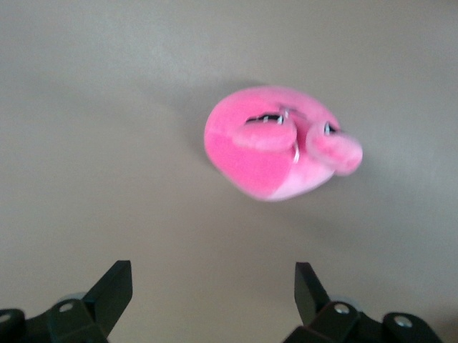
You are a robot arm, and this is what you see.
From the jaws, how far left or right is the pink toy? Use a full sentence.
The horizontal offset in the image from the tool tip to the pink toy is 5.3cm to the right.

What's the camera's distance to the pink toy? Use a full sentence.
The range from the camera to the pink toy is 26.8cm.

